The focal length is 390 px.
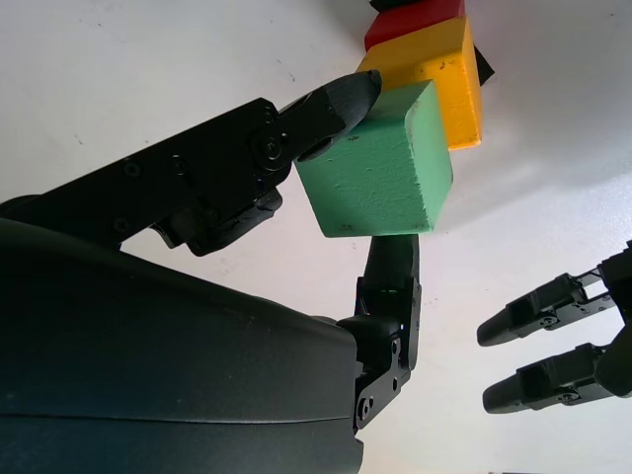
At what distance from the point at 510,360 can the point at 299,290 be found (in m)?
0.25

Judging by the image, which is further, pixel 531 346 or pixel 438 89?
pixel 531 346

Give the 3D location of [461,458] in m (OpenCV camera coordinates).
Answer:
(0.228, 0.367, 0.639)

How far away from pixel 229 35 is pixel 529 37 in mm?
195

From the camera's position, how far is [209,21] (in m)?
0.27

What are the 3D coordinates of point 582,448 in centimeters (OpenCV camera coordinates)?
(33.9, 27.7, 50.6)

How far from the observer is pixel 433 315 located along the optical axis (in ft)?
1.36

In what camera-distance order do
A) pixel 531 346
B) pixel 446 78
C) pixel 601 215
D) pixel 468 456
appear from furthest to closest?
pixel 468 456 > pixel 531 346 > pixel 601 215 > pixel 446 78

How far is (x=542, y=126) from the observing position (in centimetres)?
25.3

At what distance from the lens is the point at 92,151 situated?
401mm

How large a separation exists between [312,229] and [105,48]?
23.1cm

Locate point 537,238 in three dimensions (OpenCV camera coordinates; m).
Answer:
(0.171, 0.000, 0.310)

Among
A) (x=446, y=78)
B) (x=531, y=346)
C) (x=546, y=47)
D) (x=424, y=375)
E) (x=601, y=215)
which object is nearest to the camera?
(x=446, y=78)

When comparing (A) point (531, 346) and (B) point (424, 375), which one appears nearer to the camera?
(A) point (531, 346)

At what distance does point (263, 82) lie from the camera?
0.29 meters

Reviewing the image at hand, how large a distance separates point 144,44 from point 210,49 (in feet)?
0.19

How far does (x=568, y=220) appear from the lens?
291 millimetres

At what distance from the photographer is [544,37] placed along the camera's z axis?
0.22m

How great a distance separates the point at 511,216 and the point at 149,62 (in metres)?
0.31

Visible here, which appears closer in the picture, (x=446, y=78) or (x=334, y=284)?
(x=446, y=78)

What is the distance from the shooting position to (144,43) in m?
0.30

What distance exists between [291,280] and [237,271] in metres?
0.07

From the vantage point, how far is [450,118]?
0.17 meters
